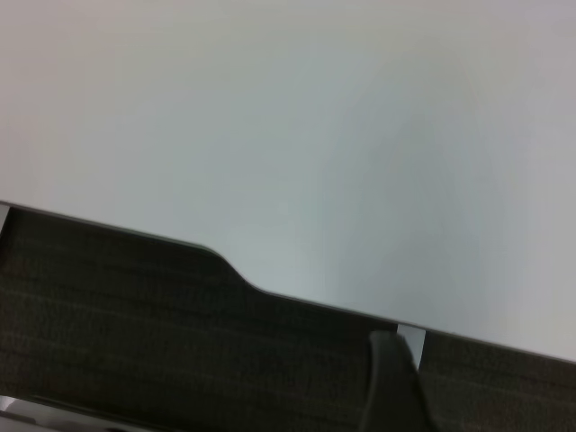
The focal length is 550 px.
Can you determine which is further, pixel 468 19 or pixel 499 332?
pixel 468 19

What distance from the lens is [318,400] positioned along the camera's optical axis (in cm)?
118.1

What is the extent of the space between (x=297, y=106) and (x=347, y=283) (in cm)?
16.1

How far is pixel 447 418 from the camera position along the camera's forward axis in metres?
1.203

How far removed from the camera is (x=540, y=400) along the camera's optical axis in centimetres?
121.2

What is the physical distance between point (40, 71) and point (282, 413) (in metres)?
0.899

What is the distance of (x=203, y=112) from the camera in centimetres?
47.9

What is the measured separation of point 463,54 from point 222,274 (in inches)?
33.44

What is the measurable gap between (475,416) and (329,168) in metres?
0.954

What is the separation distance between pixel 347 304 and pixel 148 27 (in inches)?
11.99

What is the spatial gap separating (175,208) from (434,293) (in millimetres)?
222

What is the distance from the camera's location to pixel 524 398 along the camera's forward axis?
3.979ft

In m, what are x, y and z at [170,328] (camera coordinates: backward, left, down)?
(-1.213, 0.248, 0.238)

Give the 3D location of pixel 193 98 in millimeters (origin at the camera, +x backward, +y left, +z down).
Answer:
(-482, 78, -107)

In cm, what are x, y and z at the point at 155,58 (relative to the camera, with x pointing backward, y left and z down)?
(-49.2, 11.4, -14.6)

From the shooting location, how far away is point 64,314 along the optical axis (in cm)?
121.9

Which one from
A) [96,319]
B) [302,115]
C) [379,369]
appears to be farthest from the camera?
[96,319]

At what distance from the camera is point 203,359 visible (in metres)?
1.196

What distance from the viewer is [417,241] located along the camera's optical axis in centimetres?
45.0

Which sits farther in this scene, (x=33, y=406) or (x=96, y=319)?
(x=96, y=319)

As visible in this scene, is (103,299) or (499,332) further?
(103,299)

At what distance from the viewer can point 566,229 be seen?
453 mm

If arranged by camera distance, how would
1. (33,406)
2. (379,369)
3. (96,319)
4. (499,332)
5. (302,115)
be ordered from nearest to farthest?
(379,369)
(499,332)
(302,115)
(33,406)
(96,319)
